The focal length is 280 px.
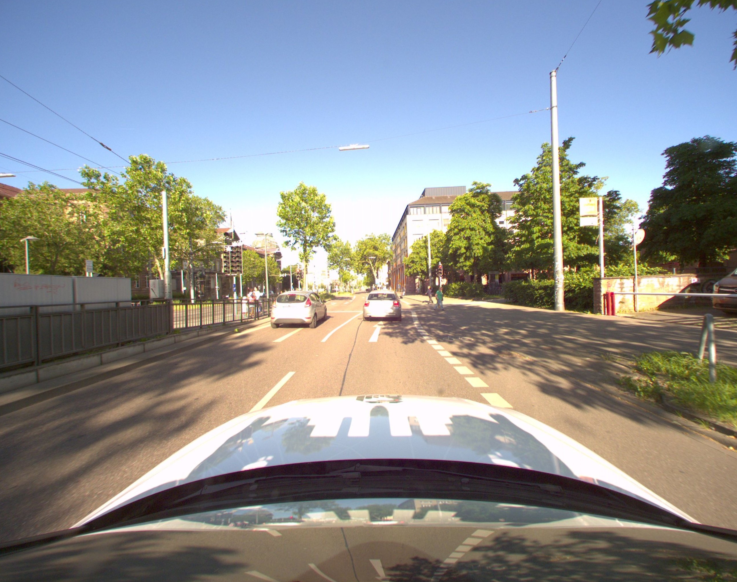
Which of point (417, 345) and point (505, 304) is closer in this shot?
point (417, 345)

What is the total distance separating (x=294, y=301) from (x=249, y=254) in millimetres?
69242

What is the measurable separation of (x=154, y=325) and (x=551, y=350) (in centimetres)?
946

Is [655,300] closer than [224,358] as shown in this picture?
No

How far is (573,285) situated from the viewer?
13671 millimetres

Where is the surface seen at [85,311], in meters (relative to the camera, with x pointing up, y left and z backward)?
(-0.36, 5.16, -5.24)

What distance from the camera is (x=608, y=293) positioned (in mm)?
11270

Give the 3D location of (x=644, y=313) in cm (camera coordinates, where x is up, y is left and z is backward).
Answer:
(-89, -1095, -1080)

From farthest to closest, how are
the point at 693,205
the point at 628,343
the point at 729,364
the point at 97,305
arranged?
the point at 693,205 > the point at 628,343 > the point at 97,305 > the point at 729,364

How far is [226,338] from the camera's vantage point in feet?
28.9

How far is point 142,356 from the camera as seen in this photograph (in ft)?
20.0

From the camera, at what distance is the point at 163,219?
7840 mm

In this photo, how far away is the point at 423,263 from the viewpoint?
43.0 meters

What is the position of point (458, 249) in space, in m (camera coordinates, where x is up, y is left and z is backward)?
(4.19, -9.24, -28.40)

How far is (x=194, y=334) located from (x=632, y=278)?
53.9 feet

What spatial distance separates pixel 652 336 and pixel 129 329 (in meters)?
12.5

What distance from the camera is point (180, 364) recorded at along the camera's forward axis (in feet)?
19.2

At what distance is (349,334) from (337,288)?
56.5 m

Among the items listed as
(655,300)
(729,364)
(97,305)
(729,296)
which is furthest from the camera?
(655,300)

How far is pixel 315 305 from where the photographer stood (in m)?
11.0

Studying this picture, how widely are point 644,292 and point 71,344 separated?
1793 centimetres

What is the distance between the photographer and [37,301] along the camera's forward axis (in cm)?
462

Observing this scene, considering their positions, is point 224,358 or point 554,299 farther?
point 554,299
